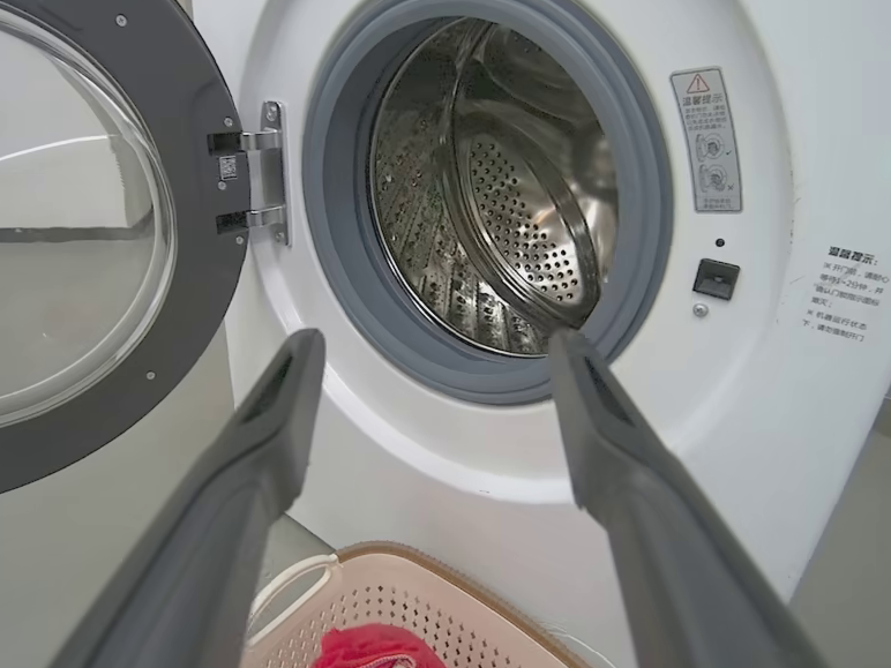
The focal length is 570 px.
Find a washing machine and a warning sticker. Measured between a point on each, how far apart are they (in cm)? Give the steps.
Washing machine: pixel (514, 106), depth ≈ 74.1 cm
Warning sticker: pixel (698, 85), depth ≈ 32.0 cm
Offset in the image plane ≈ 10.1 cm
Depth offset = 74.1 - 32.0 = 42.1 cm
Distance = √(offset in the image plane² + depth offset²) = √(10.1² + 42.1²) = 43.3 cm
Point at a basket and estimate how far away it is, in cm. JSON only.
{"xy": [386, 585], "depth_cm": 53.7}
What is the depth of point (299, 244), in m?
0.582
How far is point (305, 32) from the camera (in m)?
0.493
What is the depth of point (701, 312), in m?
0.353
